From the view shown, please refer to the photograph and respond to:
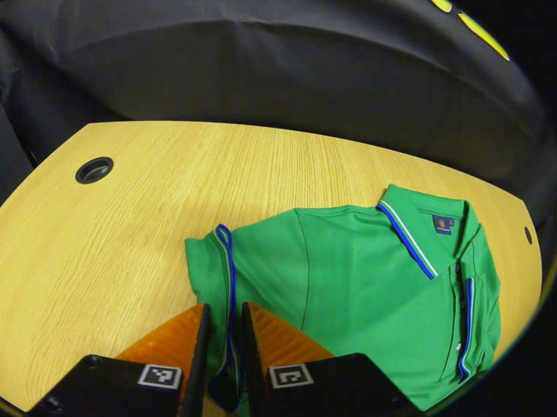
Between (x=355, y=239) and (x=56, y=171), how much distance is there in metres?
0.373

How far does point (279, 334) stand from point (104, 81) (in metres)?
0.410

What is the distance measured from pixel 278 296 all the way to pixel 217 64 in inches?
11.69

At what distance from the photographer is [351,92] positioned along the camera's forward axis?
259 mm

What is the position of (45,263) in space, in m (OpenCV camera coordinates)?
(-0.203, 0.057, 0.121)

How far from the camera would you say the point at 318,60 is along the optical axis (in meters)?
0.226

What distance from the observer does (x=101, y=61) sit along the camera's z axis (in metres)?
0.194

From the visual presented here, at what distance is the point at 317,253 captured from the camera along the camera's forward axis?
0.586ft

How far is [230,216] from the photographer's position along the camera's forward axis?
195 mm

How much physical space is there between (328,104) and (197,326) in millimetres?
309

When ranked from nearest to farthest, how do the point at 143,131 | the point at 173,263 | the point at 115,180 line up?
the point at 173,263, the point at 115,180, the point at 143,131

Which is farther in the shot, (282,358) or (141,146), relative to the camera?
(141,146)

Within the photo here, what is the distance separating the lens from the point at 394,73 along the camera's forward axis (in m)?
0.224

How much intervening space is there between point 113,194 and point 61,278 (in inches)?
4.37

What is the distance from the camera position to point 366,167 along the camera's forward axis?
0.277 metres

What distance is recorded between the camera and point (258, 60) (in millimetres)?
229

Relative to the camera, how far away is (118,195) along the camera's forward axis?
18.9 centimetres

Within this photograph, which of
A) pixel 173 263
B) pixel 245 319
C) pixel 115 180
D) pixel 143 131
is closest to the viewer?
pixel 245 319

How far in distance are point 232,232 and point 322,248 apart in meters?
0.074

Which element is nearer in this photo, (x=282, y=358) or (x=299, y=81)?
(x=282, y=358)

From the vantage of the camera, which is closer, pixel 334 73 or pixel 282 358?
pixel 282 358

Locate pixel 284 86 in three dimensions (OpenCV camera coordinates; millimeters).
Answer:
(15, -176, 260)

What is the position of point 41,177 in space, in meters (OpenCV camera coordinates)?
(-0.320, -0.054, 0.188)
